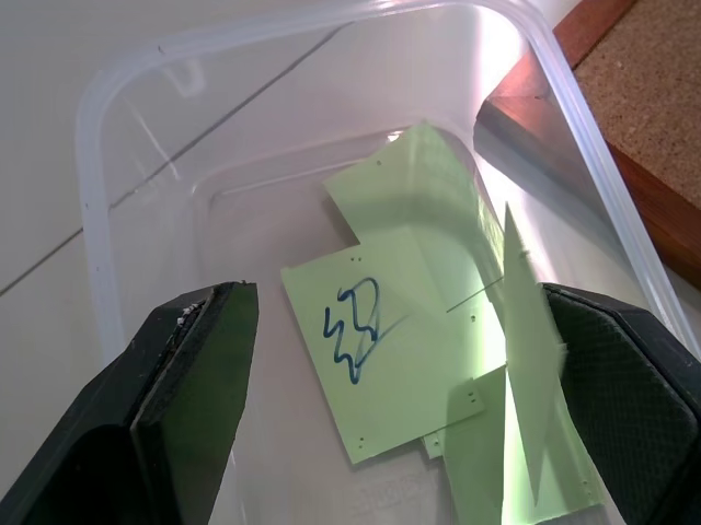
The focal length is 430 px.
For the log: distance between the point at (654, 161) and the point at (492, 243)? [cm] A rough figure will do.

8 centimeters.

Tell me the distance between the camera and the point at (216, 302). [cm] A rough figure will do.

8 centimeters.

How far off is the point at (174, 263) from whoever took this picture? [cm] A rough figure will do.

16 centimeters.

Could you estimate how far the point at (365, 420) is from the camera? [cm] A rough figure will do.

15 centimeters.

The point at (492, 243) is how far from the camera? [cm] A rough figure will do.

16 centimeters.

